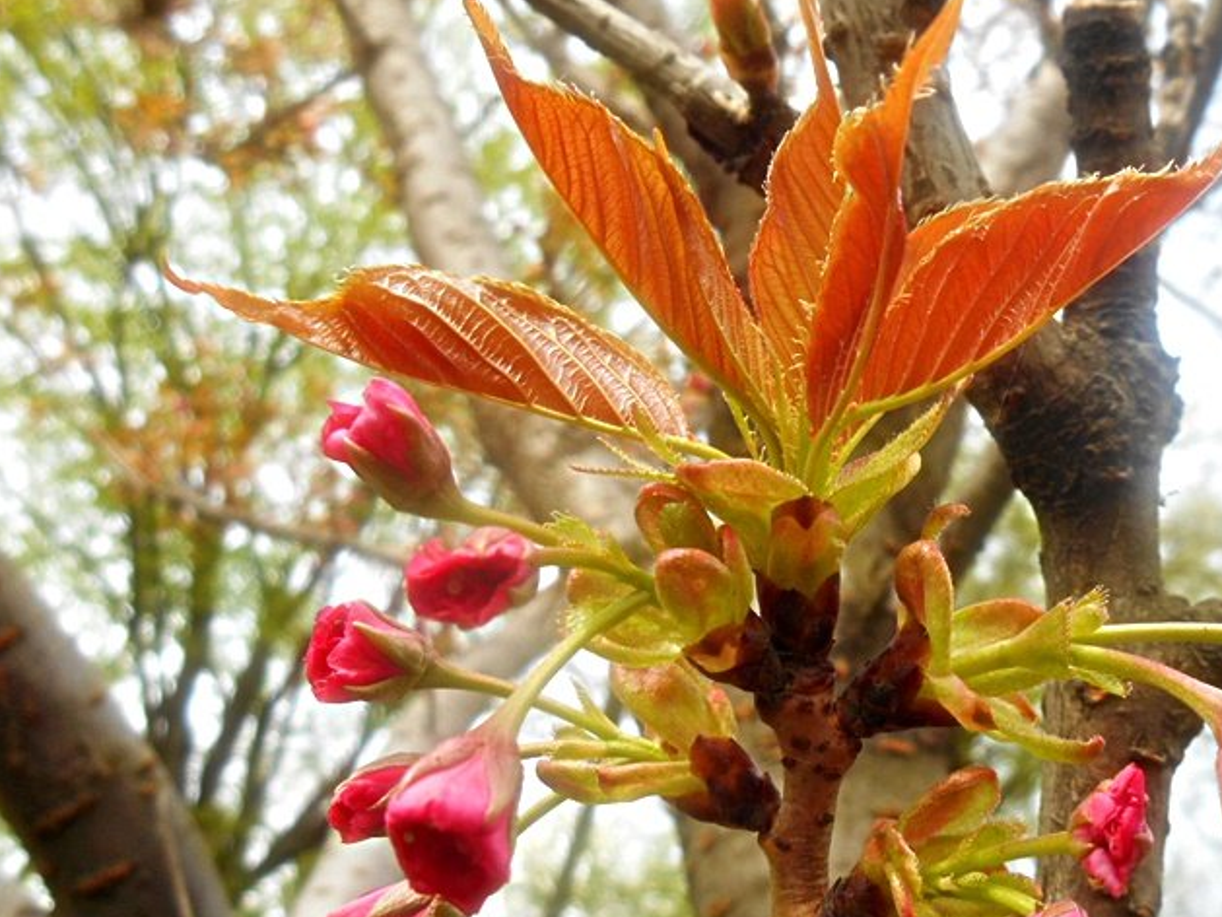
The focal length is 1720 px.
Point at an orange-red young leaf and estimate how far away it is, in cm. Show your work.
Location: (475, 342)
Endpoints: (168, 272), (677, 397)
Size in pixels = sqrt((677 - 168)^2 + (397 - 272)^2) = 524 px
Actual size ≈ 4.5 cm
Distance = focal length * actual size / size in pixels = 1720 * 4.5 / 524 = 14.8 cm
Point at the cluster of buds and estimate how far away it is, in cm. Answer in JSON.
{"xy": [791, 537], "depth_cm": 14.6}
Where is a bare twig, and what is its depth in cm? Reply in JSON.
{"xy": [647, 61], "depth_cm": 22.2}
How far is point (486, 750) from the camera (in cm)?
13.6
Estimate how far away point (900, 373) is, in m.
0.15
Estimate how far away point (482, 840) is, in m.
0.13
